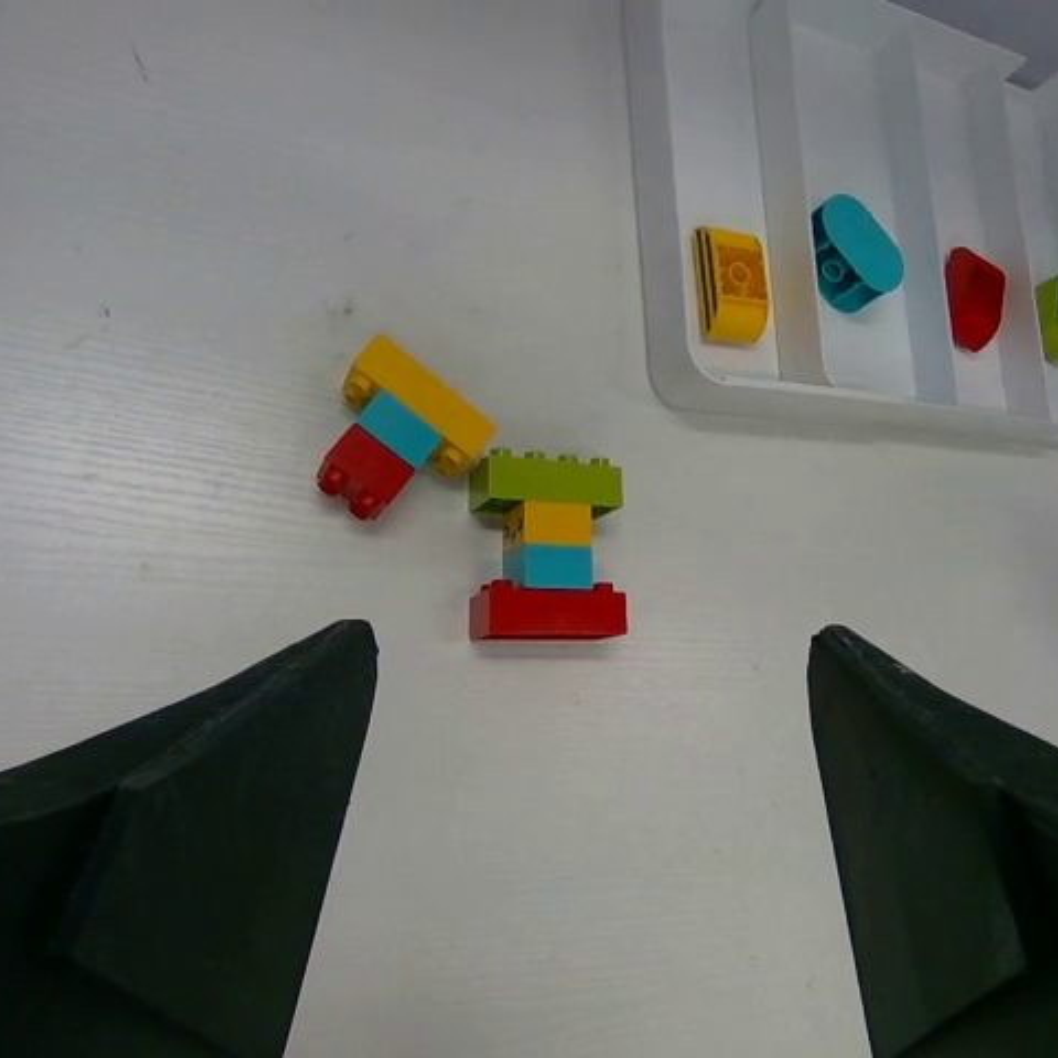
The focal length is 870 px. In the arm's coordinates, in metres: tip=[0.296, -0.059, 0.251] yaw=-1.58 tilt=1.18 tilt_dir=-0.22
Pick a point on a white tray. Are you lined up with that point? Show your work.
White tray: at (785, 104)
Where the gripper would land if lowered straight down: (352, 708)
Gap right in the picture ≈ 0.210 m
Gap up in the picture ≈ 0.345 m
Picture right, in the arm's axes = (cos(yaw), sin(yaw)) = (cos(-1.58), sin(-1.58)) = (-0.009, -1.000)
Picture up, in the arm's axes = (-sin(yaw), cos(yaw)) = (1.000, -0.009)
Move = gap right × picture right + gap up × picture up = 0.210 × (-0.009, -1.000) + 0.345 × (1.000, -0.009) = (0.343, -0.213) m
New position = tip + move = (0.296, -0.059) + (0.343, -0.213) = (0.639, -0.272) m
Distance to move = √(0.343² + (-0.213)²) = 0.404 m
Lined up (within 0.02 m)? 0.404 ≥ 0.02, so no
